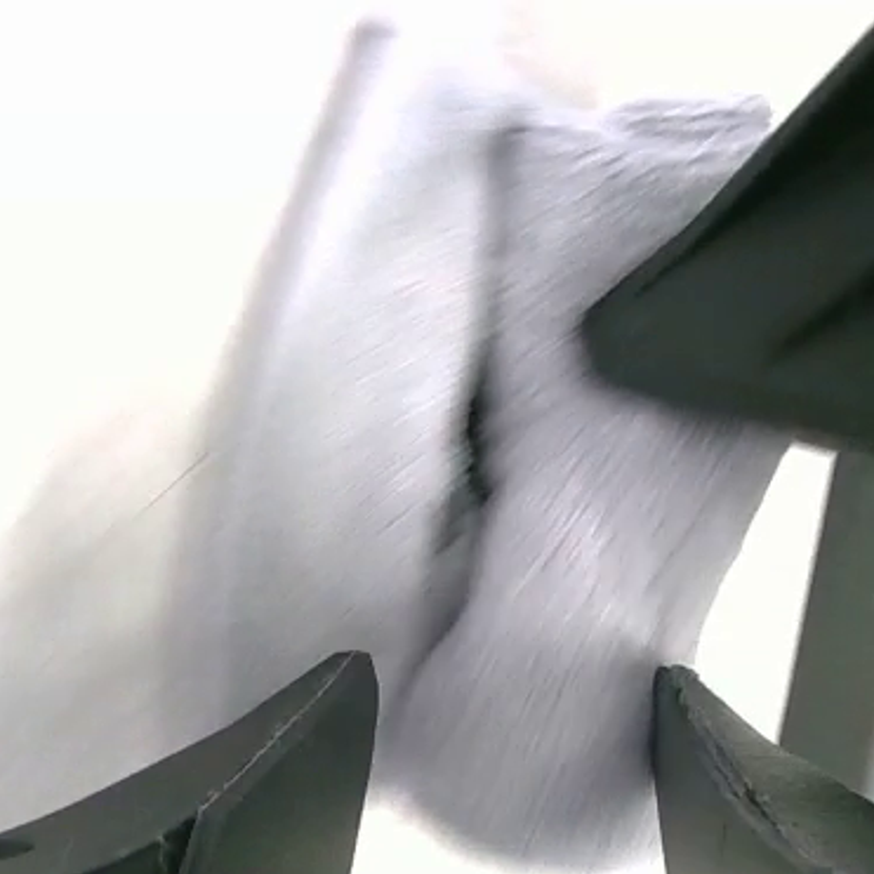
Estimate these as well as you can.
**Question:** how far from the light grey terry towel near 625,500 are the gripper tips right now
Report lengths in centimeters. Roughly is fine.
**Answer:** Estimated at 3 cm.

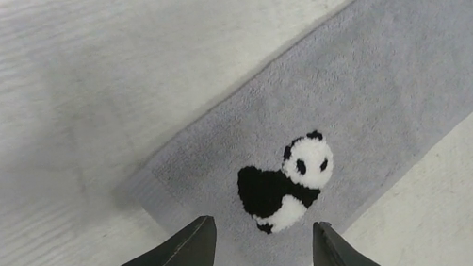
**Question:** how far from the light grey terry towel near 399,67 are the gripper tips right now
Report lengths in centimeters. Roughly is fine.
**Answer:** Estimated at 17 cm.

